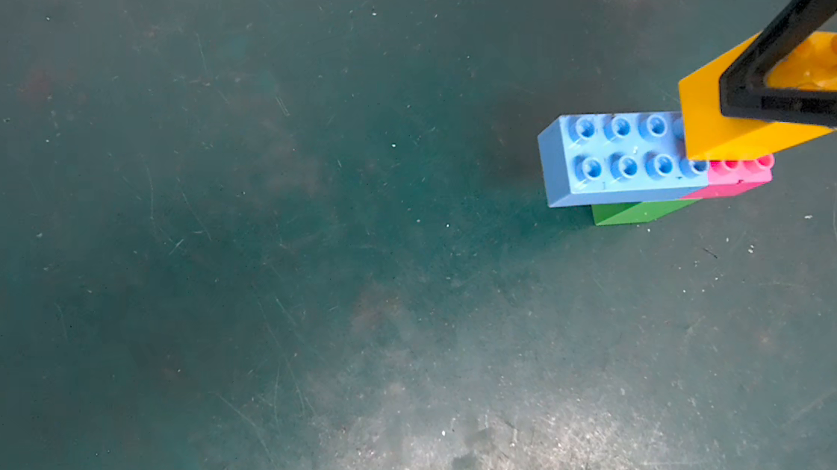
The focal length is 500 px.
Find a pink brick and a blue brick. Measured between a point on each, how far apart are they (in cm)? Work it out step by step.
Pink brick: pixel (735, 176), depth: about 21.0 cm
Blue brick: pixel (611, 157), depth: about 20.3 cm
Gap across the image: about 5.6 cm
Depth gap = 21.0 - 20.3 = 0.7 cm
Total distance = sqrt(gap across the image^2 + depth gap^2) = sqrt(5.6^2 + 0.7^2) = 5.6 cm
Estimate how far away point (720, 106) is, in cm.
17.9
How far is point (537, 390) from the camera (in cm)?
24.1
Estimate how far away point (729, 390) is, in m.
0.255
